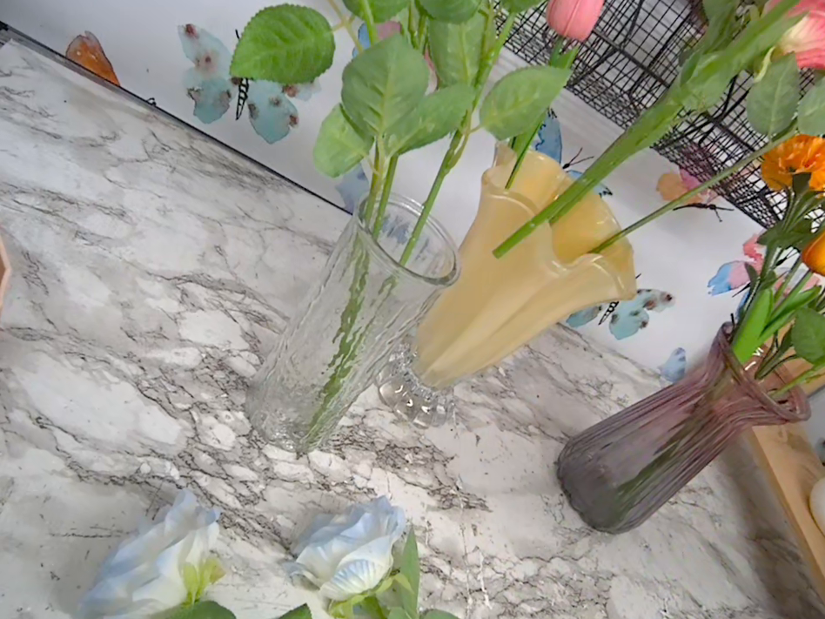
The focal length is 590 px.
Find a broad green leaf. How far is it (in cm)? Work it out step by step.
Pixel: (286, 45)
Edge pixels: (240, 37), (333, 50)
Size in pixels = sqrt((333 - 240)**2 + (50 - 37)**2) = 94 px
Real size ~ 4.4 cm
Depth = focal length * real size / size in pixels = 590 * 4.4 / 94 = 27.6 cm
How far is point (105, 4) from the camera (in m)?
0.587
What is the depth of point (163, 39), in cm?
60.8
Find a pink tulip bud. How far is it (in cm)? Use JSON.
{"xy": [576, 5], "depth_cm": 39.5}
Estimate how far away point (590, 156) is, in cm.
68.3
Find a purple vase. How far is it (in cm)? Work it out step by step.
Pixel: (628, 462)
Edge pixels: (577, 511), (754, 380)
Size in pixels = sqrt((754 - 577)**2 + (511 - 380)**2) = 220 px
Real size ~ 19.9 cm
Depth = focal length * real size / size in pixels = 590 * 19.9 / 220 = 53.4 cm
